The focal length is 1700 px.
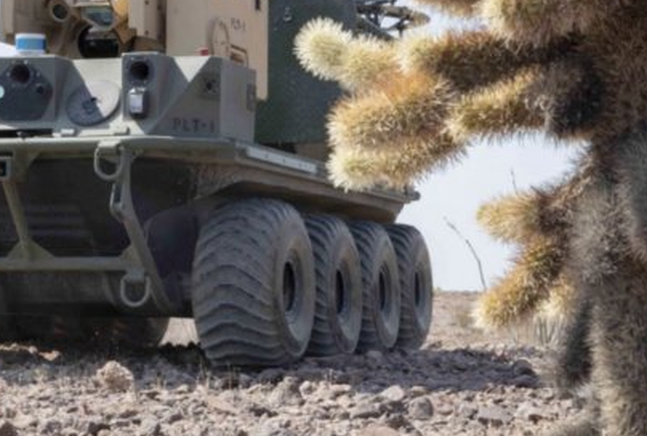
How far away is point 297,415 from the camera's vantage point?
25.1ft

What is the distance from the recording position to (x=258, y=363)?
10.1 metres

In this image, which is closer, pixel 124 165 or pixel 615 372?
pixel 615 372

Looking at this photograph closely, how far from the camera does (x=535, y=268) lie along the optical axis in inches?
192

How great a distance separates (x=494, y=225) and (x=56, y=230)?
18.7 feet

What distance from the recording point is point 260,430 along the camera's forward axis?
6923 millimetres

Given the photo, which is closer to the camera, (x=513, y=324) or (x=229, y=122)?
(x=513, y=324)

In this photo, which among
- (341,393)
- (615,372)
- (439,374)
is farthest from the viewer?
(439,374)

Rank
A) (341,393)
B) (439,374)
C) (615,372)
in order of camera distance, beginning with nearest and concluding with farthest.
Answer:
(615,372)
(341,393)
(439,374)

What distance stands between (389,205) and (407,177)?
30.7 ft

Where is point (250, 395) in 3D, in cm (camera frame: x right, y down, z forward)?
(-37, 90, 866)

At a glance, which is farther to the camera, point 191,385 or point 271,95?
point 271,95

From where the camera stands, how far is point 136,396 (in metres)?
8.42

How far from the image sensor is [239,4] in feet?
38.1

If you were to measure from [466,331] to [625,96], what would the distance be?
12.6m

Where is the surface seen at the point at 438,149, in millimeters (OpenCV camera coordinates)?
(321, -191, 4772)

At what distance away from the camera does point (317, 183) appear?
1175cm

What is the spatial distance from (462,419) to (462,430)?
1.05ft

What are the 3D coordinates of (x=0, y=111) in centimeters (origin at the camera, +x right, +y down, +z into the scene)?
(-188, -62, 992)

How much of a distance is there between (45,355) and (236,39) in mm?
2557

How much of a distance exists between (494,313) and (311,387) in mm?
4151

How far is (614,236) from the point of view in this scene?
14.9 feet

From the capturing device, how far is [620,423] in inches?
185
